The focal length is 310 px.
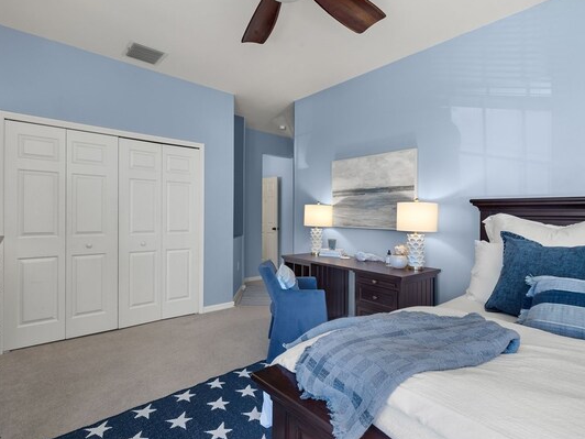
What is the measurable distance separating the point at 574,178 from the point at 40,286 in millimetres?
4358

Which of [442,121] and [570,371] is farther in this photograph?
[442,121]

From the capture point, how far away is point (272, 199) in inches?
255

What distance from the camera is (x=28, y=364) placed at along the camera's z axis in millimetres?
2391

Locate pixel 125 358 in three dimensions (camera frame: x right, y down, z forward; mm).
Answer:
(-1404, 1165, 2564)

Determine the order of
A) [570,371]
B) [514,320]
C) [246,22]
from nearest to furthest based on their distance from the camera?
[570,371], [514,320], [246,22]

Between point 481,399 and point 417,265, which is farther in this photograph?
point 417,265

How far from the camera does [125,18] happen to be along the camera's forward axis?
2.49m

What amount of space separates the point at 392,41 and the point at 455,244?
1892 mm

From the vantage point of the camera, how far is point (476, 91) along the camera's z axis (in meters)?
2.69

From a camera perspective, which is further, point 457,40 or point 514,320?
point 457,40

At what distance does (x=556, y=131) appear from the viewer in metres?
2.30

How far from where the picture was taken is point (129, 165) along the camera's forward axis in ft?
10.7

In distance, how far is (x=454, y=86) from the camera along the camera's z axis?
2.81 m

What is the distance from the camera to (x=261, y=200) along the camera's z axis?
18.6 ft

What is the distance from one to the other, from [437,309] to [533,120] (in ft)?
5.61

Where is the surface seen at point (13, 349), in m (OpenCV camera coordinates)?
(-2.45, 1.14, 2.62)

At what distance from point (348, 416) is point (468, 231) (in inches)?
90.5

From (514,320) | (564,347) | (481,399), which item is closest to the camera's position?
(481,399)

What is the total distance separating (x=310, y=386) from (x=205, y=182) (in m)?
3.19

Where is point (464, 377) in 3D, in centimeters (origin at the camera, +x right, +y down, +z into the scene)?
(49, 45, 92)

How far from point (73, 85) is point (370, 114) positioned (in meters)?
3.01

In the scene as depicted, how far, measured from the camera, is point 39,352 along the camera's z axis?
103 inches
